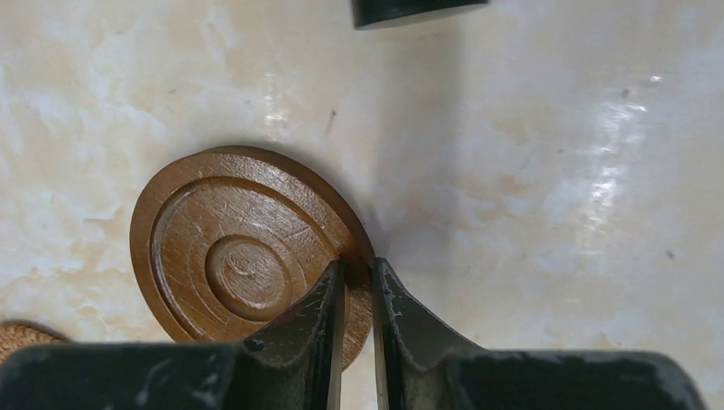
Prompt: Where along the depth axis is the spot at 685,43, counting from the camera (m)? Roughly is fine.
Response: Approximately 0.11 m.

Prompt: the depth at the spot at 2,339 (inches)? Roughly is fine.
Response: The camera is 9 in from the spot at 2,339.

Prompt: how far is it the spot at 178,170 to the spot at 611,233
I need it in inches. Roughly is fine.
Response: Somewhere around 6 in.

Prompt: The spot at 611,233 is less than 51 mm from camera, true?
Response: No

